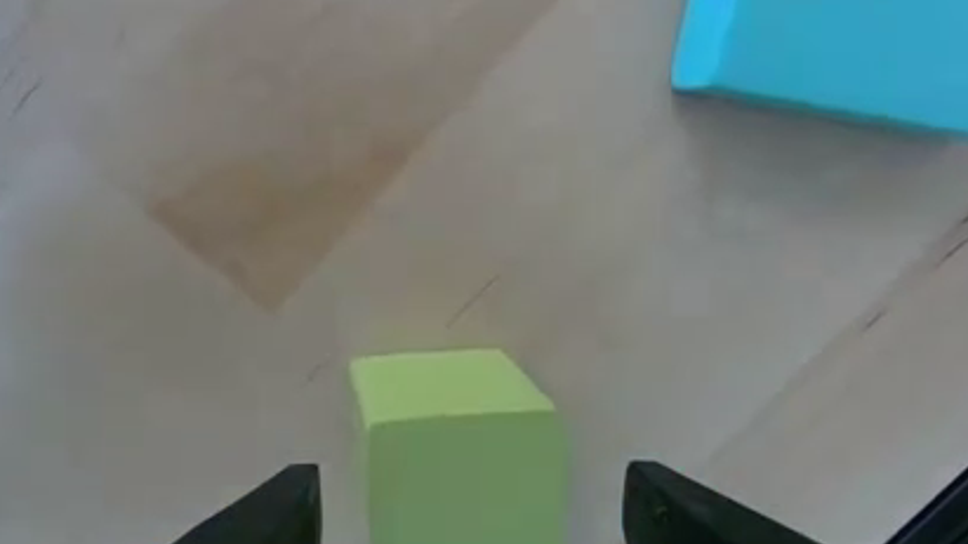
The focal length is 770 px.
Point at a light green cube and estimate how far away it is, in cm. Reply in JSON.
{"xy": [467, 453], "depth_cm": 10.7}
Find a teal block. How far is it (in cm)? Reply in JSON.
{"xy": [891, 31], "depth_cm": 11.8}
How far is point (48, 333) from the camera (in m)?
0.131
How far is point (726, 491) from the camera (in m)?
0.168
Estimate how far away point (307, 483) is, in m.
0.099
